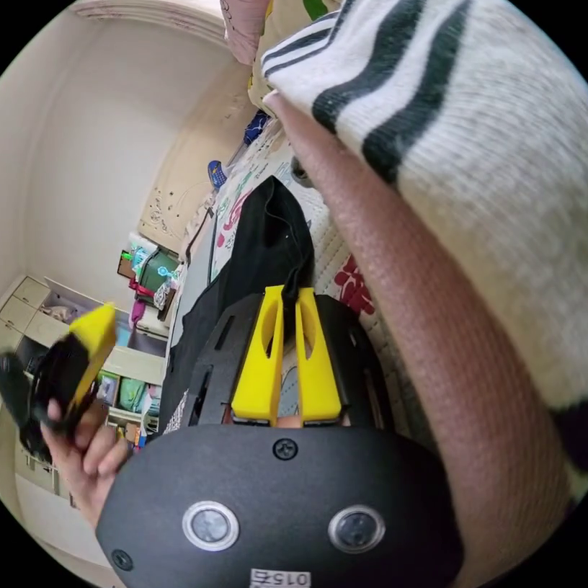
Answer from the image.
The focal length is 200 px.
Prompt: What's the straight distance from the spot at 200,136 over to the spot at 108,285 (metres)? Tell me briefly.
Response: It comes to 3.10 m.

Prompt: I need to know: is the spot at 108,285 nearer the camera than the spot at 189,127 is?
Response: no

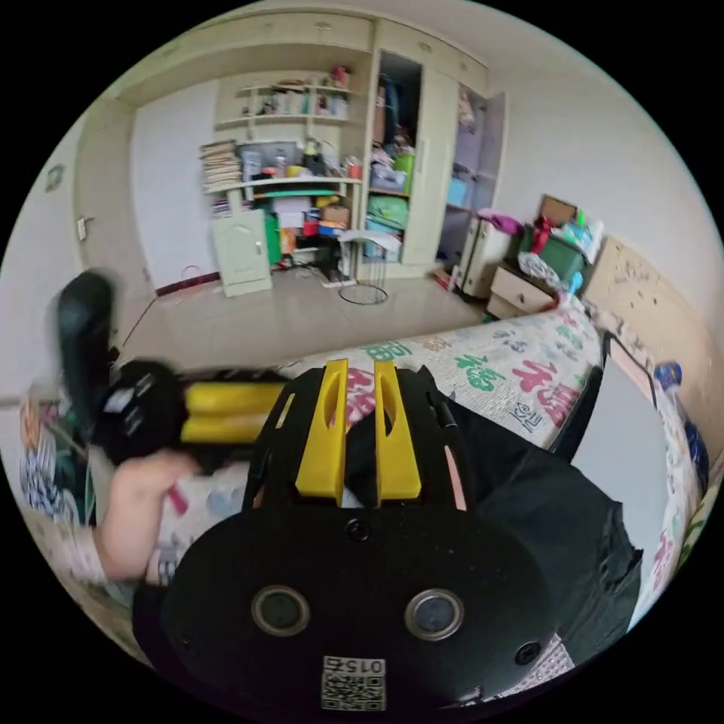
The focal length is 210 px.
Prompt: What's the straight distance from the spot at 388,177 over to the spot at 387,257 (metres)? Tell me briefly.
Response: It comes to 1.14 m.

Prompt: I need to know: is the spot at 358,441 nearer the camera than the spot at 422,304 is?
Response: yes

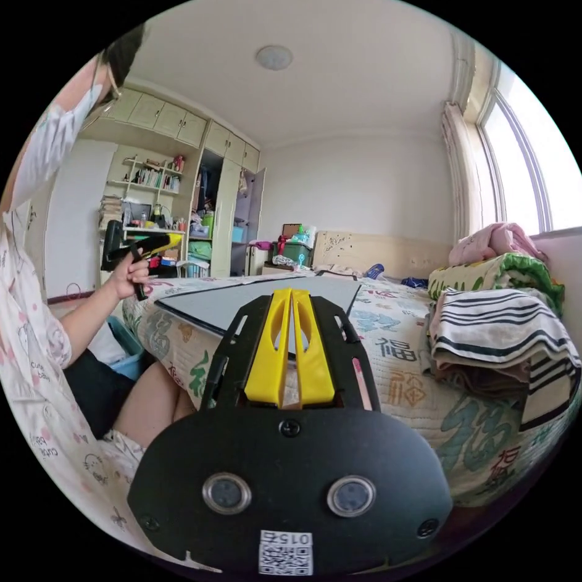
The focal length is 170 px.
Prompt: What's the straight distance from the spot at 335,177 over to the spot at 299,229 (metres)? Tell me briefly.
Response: It comes to 1.56 m.

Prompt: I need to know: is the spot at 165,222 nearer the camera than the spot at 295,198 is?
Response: yes

